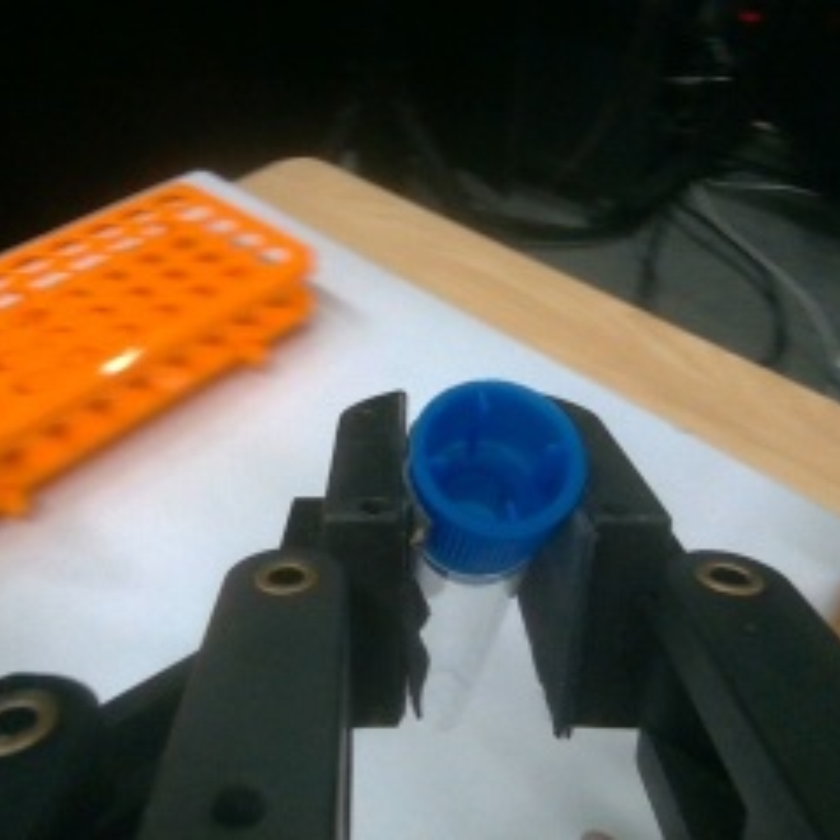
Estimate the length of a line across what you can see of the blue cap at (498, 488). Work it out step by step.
Physical size ≈ 2.1 cm
Edge pixels: (498, 383), (498, 575)
Apparent size = 575 − 383 = 192 px
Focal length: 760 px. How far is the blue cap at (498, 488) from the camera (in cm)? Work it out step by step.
Distance from the camera = focal length × physical size / apparent size = 760 × 2.1 / 192 = 8.3 cm
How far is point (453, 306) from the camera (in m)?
0.48
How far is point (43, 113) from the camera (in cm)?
107.1
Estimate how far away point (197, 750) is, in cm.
5.0
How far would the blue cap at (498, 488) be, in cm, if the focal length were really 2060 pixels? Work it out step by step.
Distance from the camera = focal length × physical size / apparent size = 2060 × 2.1 / 192 = 22.5 cm
